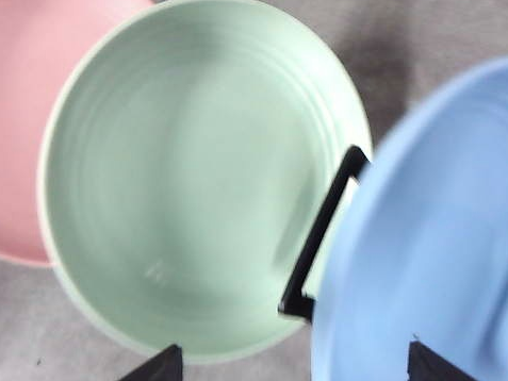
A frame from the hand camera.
Sweeping sideways from the photo's centre, which direction gets you to the pink plate at pixel [15, 43] before you hit the edge, right or left?
Answer: Left.
Suppose the pink plate at pixel [15, 43] gets nudged to the left in the picture; would it end up more centred?
Answer: No.
